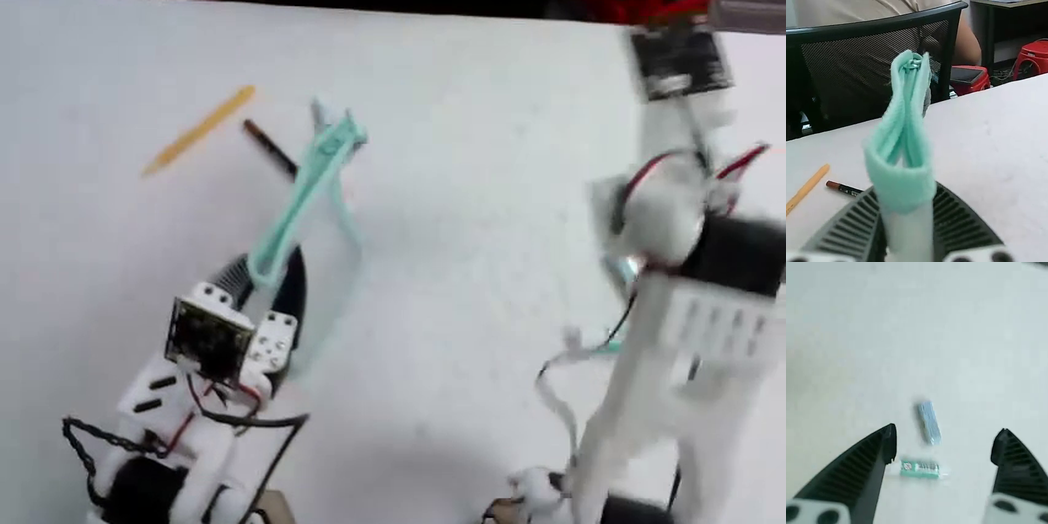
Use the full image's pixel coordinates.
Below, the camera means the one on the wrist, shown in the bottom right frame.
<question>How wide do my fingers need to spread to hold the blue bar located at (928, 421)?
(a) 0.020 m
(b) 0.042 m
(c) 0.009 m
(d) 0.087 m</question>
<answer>(a) 0.020 m</answer>
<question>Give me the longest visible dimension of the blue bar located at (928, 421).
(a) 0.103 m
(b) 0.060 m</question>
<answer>(b) 0.060 m</answer>
